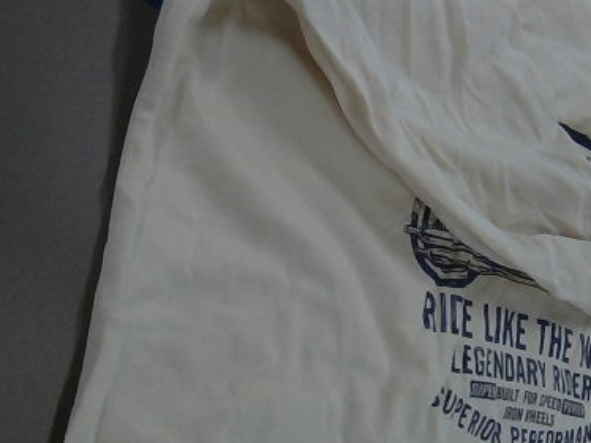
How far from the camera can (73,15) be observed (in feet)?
0.77

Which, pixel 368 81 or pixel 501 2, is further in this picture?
pixel 501 2

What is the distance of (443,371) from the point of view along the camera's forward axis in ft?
1.00

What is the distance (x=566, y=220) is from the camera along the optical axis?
1.173ft

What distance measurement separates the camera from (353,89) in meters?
0.28

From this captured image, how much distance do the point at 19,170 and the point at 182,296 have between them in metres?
0.06

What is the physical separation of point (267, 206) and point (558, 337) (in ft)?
0.58

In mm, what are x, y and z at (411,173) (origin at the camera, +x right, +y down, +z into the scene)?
(47, -19, 296)

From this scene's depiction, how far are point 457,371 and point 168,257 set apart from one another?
0.14 meters

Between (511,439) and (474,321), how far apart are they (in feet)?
0.19

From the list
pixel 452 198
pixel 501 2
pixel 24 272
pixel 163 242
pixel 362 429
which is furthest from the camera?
pixel 501 2

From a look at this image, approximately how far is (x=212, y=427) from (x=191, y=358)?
0.03m

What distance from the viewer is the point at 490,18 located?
346 millimetres

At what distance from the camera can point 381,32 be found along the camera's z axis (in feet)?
1.01

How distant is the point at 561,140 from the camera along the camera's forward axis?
367 mm

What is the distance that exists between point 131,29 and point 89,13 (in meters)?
0.01

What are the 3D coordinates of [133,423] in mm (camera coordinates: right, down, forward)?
(-51, 63, 229)

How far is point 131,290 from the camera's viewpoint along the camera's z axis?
0.764ft

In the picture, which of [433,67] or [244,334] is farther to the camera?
[433,67]

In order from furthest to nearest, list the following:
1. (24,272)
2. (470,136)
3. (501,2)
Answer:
(501,2) > (470,136) > (24,272)

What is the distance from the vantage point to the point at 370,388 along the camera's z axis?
0.28 m

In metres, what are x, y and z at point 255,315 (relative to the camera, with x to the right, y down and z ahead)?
(-0.014, 0.033, 0.257)

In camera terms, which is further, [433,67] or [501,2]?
[501,2]
